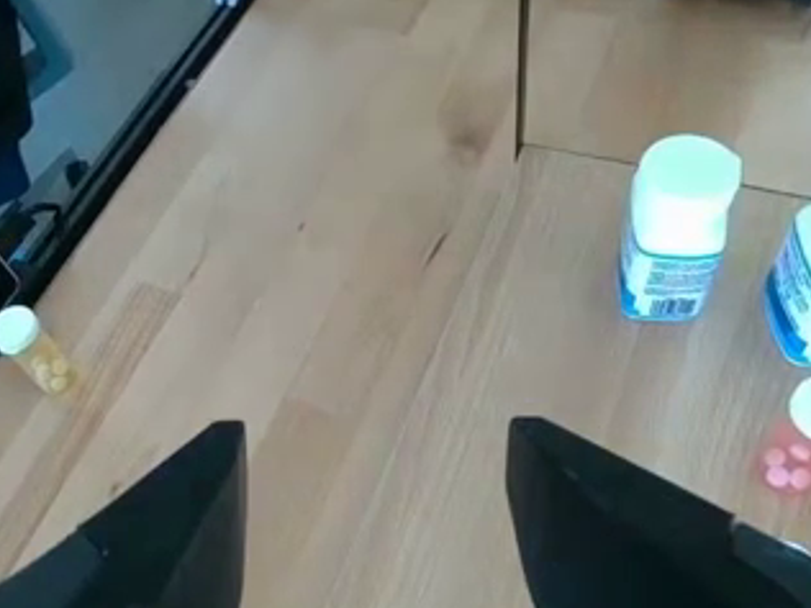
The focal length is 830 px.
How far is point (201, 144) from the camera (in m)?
0.598
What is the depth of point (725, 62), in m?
0.549
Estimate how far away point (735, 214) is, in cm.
42.8
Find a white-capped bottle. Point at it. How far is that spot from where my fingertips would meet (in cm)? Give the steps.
Where the fingertips would meet: at (387, 462), depth: about 10.9 cm
White-capped bottle: at (686, 180), depth: about 34.1 cm
Ahead = object depth - fingertip depth = 34.1 - 10.9 = 23.2 cm
Right of the fingertips: about 14.6 cm
Down from the fingertips: about -7.6 cm
Distance = sqrt(ahead^2 + right^2 + down^2) = sqrt(23.2^2 + 14.6^2 + (-7.6)^2) = 28.4 cm
